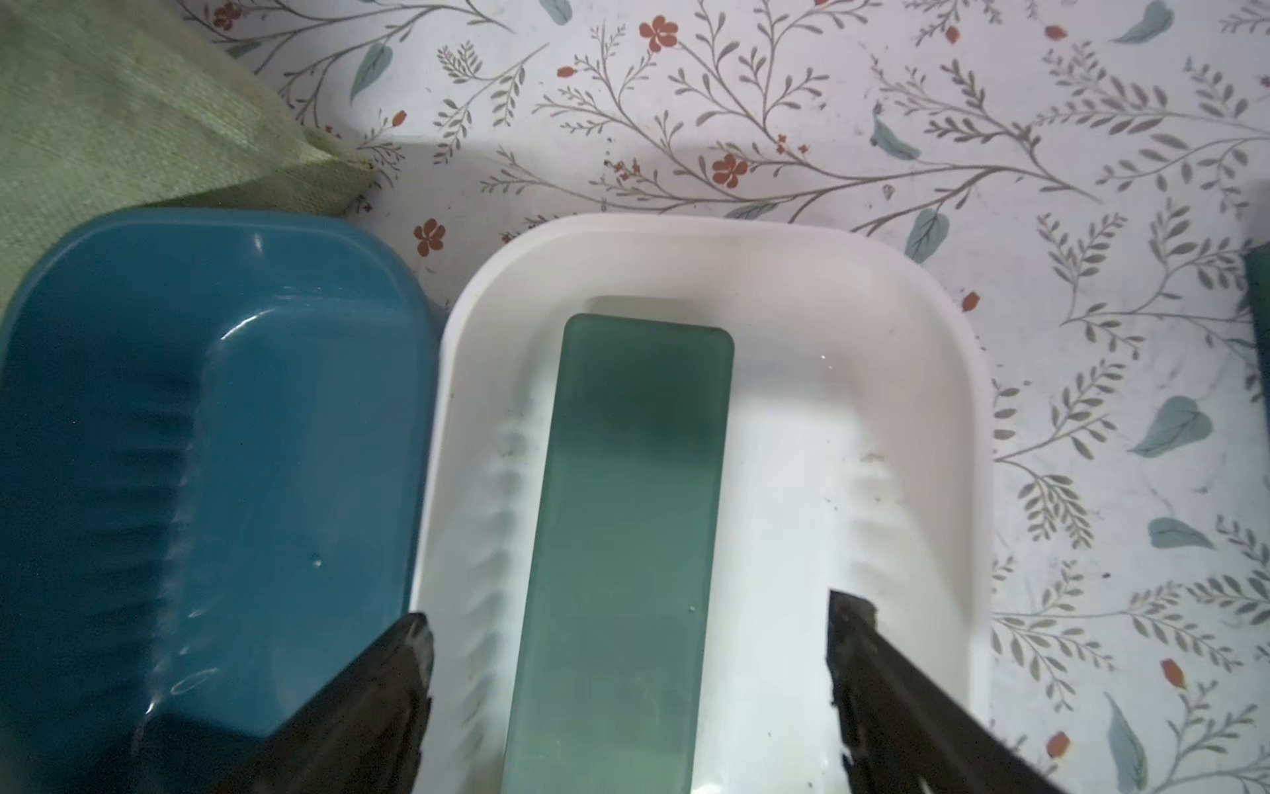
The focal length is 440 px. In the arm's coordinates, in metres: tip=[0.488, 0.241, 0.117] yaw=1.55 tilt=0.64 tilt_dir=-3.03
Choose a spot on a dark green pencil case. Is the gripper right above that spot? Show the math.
Dark green pencil case: pixel (619, 536)
Going straight down, the gripper lands at: (651, 569)
Offset right in the picture: about -0.012 m
Offset up in the picture: about 0.011 m
Picture right, in the arm's axes = (cos(yaw), sin(yaw)) = (cos(1.55), sin(1.55)) = (0.021, 1.000)
Picture up, in the arm's axes = (-sin(yaw), cos(yaw)) = (-1.000, 0.021)
Move = offset right * picture right + offset up * picture up = -0.012 * (0.021, 1.000) + 0.011 * (-1.000, 0.021) = (-0.011, -0.012) m
Target = tip + move = (0.488, 0.241) + (-0.011, -0.012) = (0.477, 0.229) m
Length of the move = sqrt((-0.011)^2 + (-0.012)^2) = 0.016 m
Lined up (within 0.02 m)? 0.016 < 0.02, so yes
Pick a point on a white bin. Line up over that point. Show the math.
White bin: pixel (913, 412)
Going straight down, the gripper lands at: (651, 569)
Offset right in the picture: about 0.091 m
Offset up in the picture: about 0.053 m
Picture right, in the arm's axes = (cos(yaw), sin(yaw)) = (cos(1.55), sin(1.55)) = (0.021, 1.000)
Picture up, in the arm's axes = (-sin(yaw), cos(yaw)) = (-1.000, 0.021)
Move = offset right * picture right + offset up * picture up = 0.091 * (0.021, 1.000) + 0.053 * (-1.000, 0.021) = (-0.051, 0.092) m
Target = tip + move = (0.488, 0.241) + (-0.051, 0.092) = (0.437, 0.333) m
Length of the move = sqrt((-0.051)^2 + 0.092^2) = 0.105 m
Lined up already (within 0.02 m)? 0.105 >= 0.02, so no
